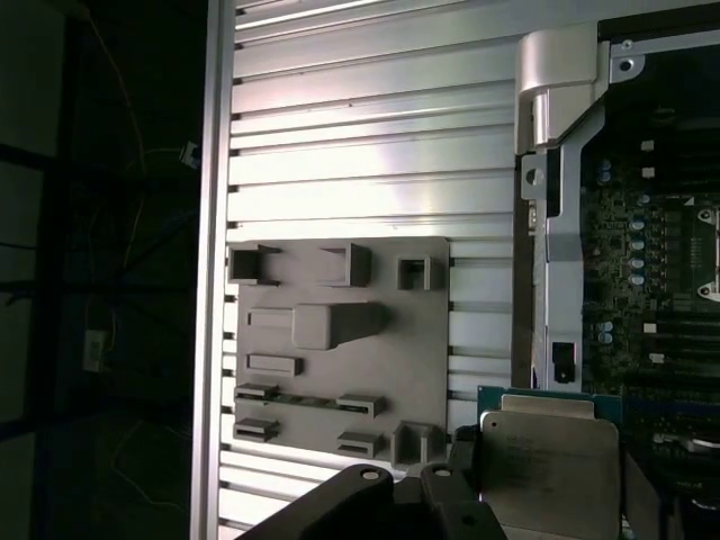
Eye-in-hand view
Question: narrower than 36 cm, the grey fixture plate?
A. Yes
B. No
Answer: A

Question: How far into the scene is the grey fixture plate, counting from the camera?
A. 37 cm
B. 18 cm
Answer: A

